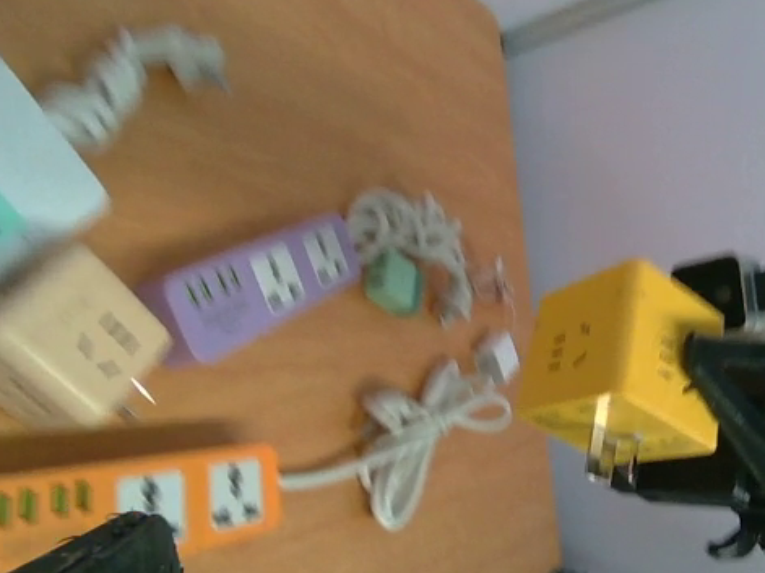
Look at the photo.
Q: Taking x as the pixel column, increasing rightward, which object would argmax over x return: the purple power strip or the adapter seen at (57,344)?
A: the purple power strip
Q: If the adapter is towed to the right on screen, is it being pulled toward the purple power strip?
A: yes
